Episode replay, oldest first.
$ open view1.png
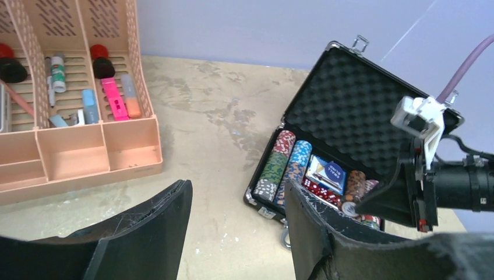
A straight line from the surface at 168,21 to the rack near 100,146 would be 0.322 metres long.
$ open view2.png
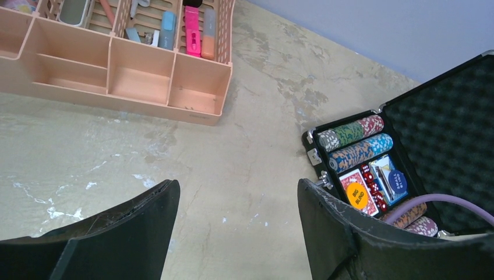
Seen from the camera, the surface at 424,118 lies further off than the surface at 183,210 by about 0.133 metres.
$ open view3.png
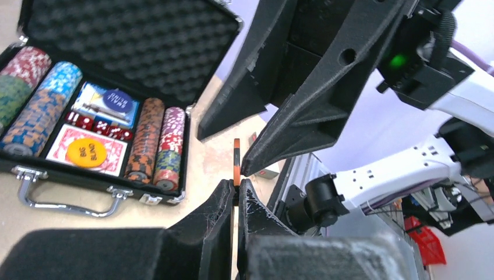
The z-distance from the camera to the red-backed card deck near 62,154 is 0.338 metres.
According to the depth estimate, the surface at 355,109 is 0.692 metres from the camera.
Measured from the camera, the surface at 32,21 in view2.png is 0.285 metres away.
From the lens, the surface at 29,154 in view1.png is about 0.368 metres away.
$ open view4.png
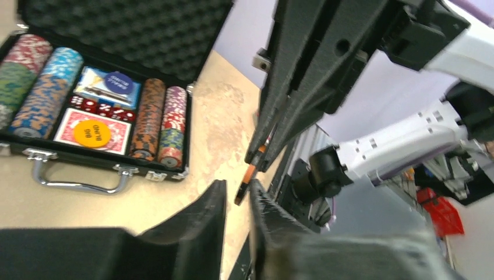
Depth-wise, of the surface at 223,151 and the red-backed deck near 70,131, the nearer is the red-backed deck near 70,131.
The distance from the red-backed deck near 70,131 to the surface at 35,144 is 0.048 metres.
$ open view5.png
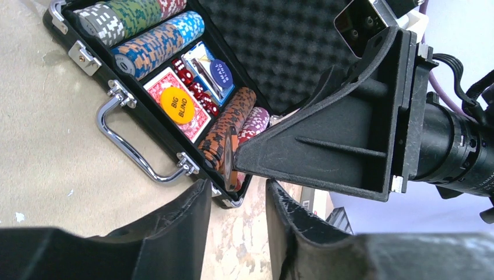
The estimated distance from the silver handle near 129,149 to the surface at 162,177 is 0.047 metres.
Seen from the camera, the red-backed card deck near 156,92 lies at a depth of 0.298 metres.
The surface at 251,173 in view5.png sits 0.134 metres from the camera.
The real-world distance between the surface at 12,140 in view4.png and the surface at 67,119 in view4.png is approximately 0.072 metres.
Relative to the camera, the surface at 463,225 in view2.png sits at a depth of 0.483 metres.
